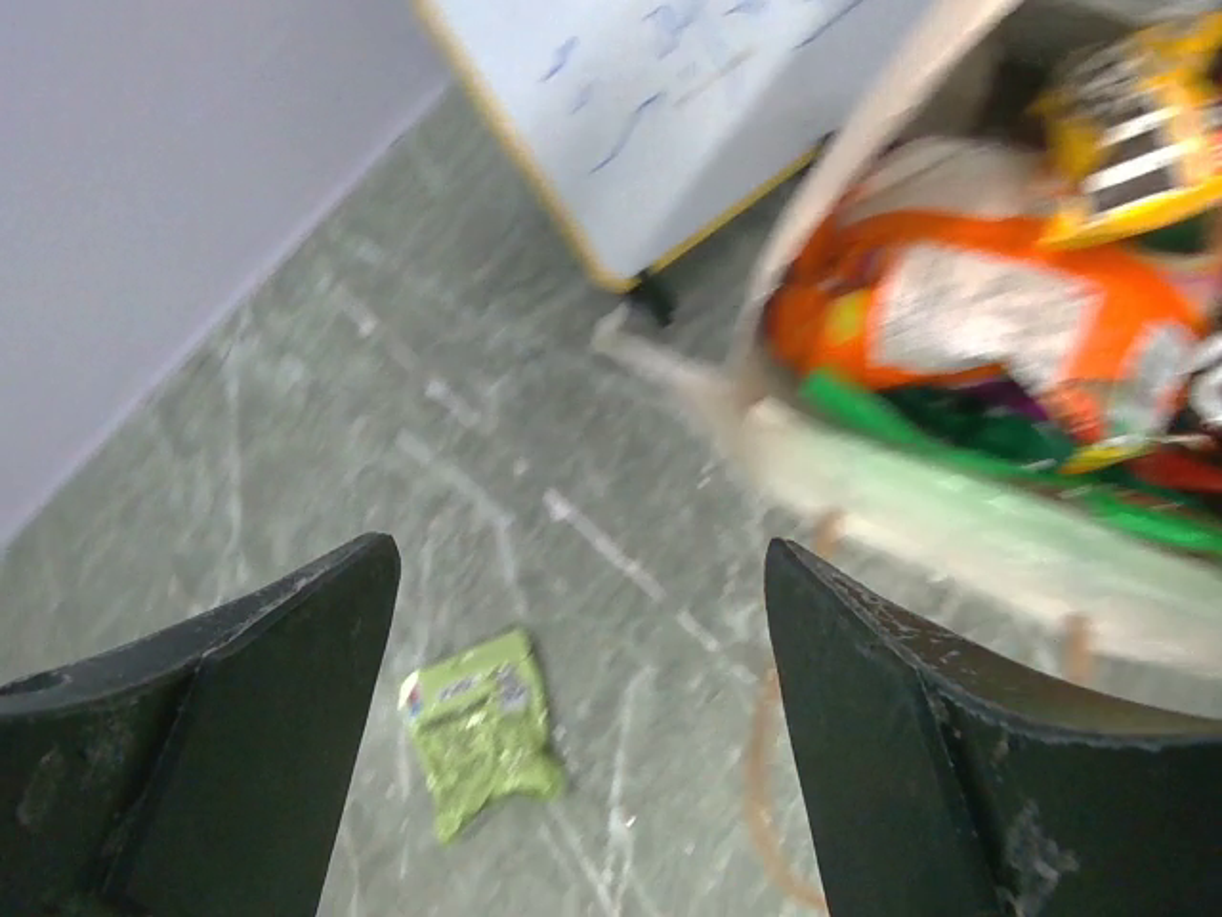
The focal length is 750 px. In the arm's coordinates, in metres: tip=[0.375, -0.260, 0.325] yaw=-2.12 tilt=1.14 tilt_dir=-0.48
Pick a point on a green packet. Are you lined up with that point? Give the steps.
Green packet: pixel (472, 705)
Spot straight below the gripper: (696, 628)
Error right in the image ≈ -0.135 m
Error up in the image ≈ -0.046 m
Image right, in the arm's axes = (cos(yaw), sin(yaw)) = (cos(-2.12), sin(-2.12)) = (-0.522, -0.853)
Image up, in the arm's axes = (-sin(yaw), cos(yaw)) = (0.853, -0.522)
Move = error right × image right + error up × image up = -0.135 × (-0.522, -0.853) + (-0.046) × (0.853, -0.522) = (0.031, 0.139) m
New position = tip + move = (0.375, -0.260) + (0.031, 0.139) = (0.406, -0.121) m
Distance to move = √(0.031² + 0.139²) = 0.142 m
Lined up (within 0.02 m)? 0.142 ≥ 0.02, so no
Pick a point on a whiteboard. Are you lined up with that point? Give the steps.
Whiteboard: pixel (652, 115)
Spot straight below the gripper: (696, 628)
Error right in the image ≈ -0.014 m
Error up in the image ≈ 0.297 m
Image right, in the arm's axes = (cos(yaw), sin(yaw)) = (cos(-2.12), sin(-2.12)) = (-0.522, -0.853)
Image up, in the arm's axes = (-sin(yaw), cos(yaw)) = (0.853, -0.522)
Move = error right × image right + error up × image up = -0.014 × (-0.522, -0.853) + 0.297 × (0.853, -0.522) = (0.261, -0.143) m
New position = tip + move = (0.375, -0.260) + (0.261, -0.143) = (0.636, -0.403) m
Distance to move = √(0.261² + (-0.143)²) = 0.298 m
Lined up (within 0.02 m)? 0.298 ≥ 0.02, so no
